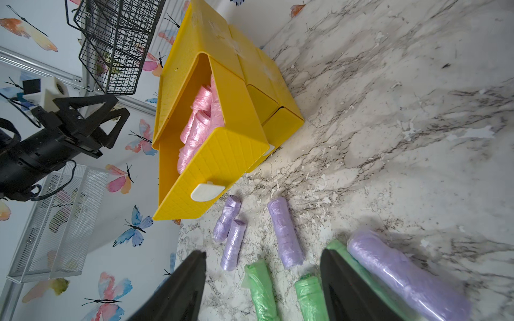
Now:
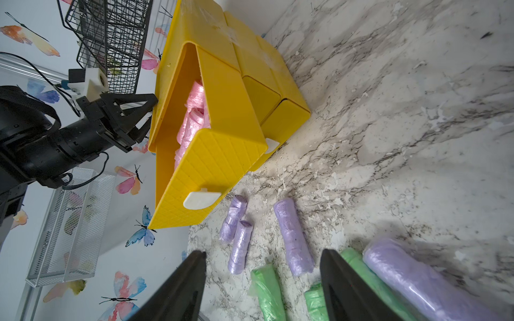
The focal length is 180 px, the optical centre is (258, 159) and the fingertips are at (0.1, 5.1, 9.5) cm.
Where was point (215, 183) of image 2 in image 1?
[220, 177]
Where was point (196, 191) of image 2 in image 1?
[204, 183]
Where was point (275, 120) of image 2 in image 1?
[272, 126]
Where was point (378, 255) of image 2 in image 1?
[360, 244]
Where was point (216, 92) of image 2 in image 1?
[226, 97]
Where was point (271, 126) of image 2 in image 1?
[268, 131]
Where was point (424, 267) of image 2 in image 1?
[396, 253]
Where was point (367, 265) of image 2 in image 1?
[350, 254]
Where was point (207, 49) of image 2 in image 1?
[217, 60]
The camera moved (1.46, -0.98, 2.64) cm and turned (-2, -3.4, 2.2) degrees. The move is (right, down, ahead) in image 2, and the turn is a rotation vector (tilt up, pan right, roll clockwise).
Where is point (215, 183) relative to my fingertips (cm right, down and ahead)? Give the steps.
Match in image 1: (220, 177)
Lens distortion: small
Corrected for the turn = (220, 177) rotated by (2, 3.4, -2.2) degrees = (232, 172)
Disparity in x = 232 - 215 = 17 px
Pixels from centre = 232 - 258 = -26 px
Depth = (focal length * move right - pixels from centre * move ahead) / disparity = (180 * 1.46 - (-26) * 2.64) / 17 = (262.8 - (-68.64)) / 17 = 331.44 / 17 = 19.5 cm
Right of the camera ~ -4.6 cm
Down from the camera ~ 2.4 cm
Offset = (right, down, depth) - fingertips = (-4.6, 2.4, 19.5) - (0.1, 5.1, 9.5) = (-4.7, -2.7, 10.0) cm
If I closed now, would that point be between the fingertips? no
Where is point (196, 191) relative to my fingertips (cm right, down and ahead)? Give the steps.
Match in image 1: (204, 183)
Lens distortion: small
Corrected for the turn = (204, 183) rotated by (2, 3.4, -2.2) degrees = (216, 178)
Disparity in x = 216 - 196 = 20 px
Pixels from centre = 216 - 258 = -42 px
Depth = (focal length * move right - pixels from centre * move ahead) / disparity = (180 * 1.46 - (-42) * 2.64) / 20 = (262.8 - (-110.88)) / 20 = 373.68 / 20 = 18.7 cm
Right of the camera ~ -6.4 cm
Down from the camera ~ 3.1 cm
Offset = (right, down, depth) - fingertips = (-6.4, 3.1, 18.7) - (0.1, 5.1, 9.5) = (-6.5, -2.0, 9.2) cm
If I closed now, would that point be between the fingertips? no
